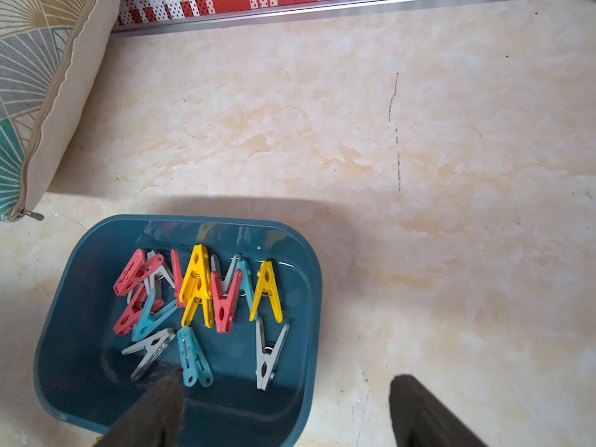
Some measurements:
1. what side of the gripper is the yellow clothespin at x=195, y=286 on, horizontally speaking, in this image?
Left
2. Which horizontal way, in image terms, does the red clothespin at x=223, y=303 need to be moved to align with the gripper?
Right
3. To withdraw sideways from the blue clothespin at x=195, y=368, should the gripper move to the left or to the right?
Right
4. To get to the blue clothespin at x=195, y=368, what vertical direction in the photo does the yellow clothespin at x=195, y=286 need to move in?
Down
